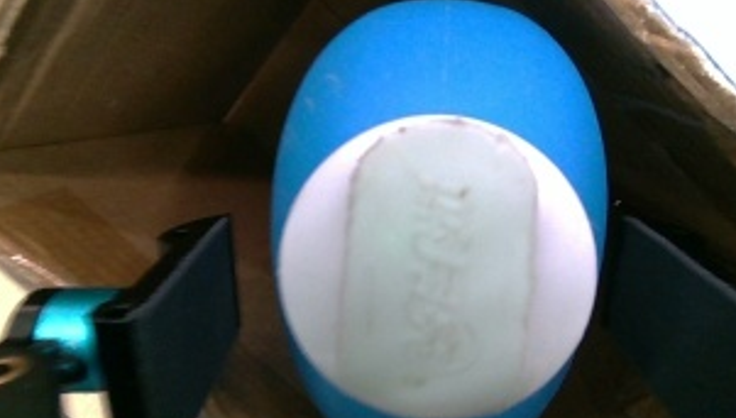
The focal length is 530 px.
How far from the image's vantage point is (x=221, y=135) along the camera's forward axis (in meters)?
0.227

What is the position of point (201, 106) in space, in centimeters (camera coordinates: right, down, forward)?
(-6.3, -3.9, 20.5)

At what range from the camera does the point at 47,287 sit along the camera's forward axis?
0.091m

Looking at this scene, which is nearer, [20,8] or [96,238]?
[20,8]

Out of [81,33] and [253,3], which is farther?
[253,3]

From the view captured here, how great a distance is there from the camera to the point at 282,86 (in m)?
0.242

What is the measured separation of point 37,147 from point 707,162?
5.30 inches

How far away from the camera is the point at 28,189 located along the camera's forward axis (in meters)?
0.105

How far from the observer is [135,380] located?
0.068 m

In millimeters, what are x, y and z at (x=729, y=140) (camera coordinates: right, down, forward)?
(54, -10, 78)

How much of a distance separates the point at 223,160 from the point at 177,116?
0.025 m

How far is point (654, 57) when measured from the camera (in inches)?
3.02

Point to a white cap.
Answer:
(441, 248)

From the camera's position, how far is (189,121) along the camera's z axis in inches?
8.00

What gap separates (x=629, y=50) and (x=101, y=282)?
0.328 ft

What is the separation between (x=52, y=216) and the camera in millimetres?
104

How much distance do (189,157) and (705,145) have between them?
0.151 m
